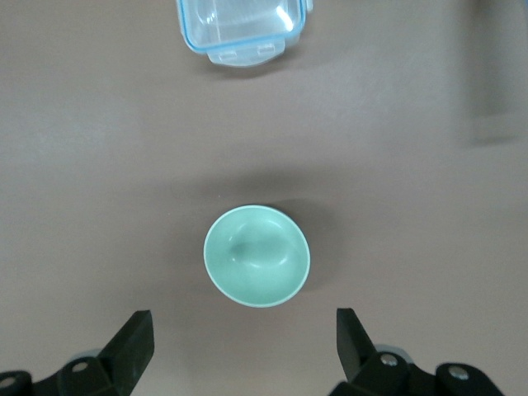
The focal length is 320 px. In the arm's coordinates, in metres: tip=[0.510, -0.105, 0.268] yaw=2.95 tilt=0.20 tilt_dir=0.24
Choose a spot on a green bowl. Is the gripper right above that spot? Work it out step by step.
Green bowl: pixel (256, 247)
Going straight down, the gripper lands at: (292, 204)
Gap right in the picture ~ -0.048 m
Gap up in the picture ~ -0.061 m
Picture right, in the arm's axes = (cos(yaw), sin(yaw)) = (cos(2.95), sin(2.95)) = (-0.982, 0.190)
Picture up, in the arm's axes = (-sin(yaw), cos(yaw)) = (-0.190, -0.982)
Move = gap right * picture right + gap up * picture up = -0.048 * (-0.982, 0.190) + (-0.061) * (-0.190, -0.982) = (0.059, 0.051) m
Target = tip + move = (0.510, -0.105) + (0.059, 0.051) = (0.569, -0.054) m
Distance to move = sqrt(0.059**2 + 0.051**2) = 0.078 m
Lined up (within 0.02 m)? 0.078 >= 0.02, so no
